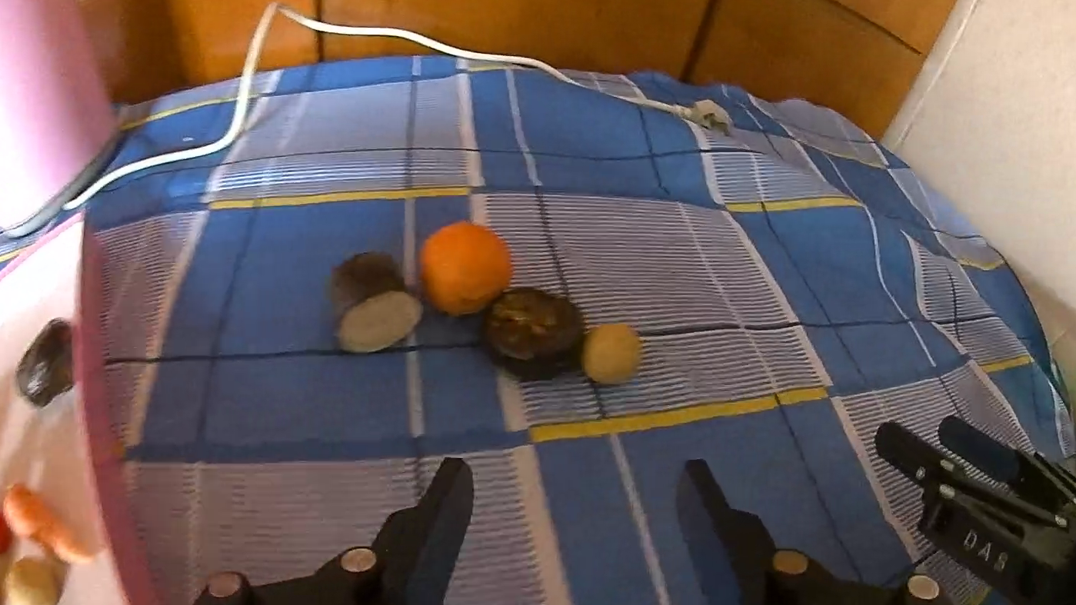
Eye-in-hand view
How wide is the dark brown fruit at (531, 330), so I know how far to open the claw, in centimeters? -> The width across the dark brown fruit at (531, 330) works out to 4 centimeters.
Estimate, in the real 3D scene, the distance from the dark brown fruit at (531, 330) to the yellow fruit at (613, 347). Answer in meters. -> Going straight from the dark brown fruit at (531, 330) to the yellow fruit at (613, 347) covers 0.03 meters.
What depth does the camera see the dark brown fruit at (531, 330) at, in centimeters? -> The dark brown fruit at (531, 330) sits 19 centimeters from the camera.
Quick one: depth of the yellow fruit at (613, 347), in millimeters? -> Measured from the camera, the yellow fruit at (613, 347) is 197 millimeters away.
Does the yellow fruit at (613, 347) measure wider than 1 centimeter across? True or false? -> true
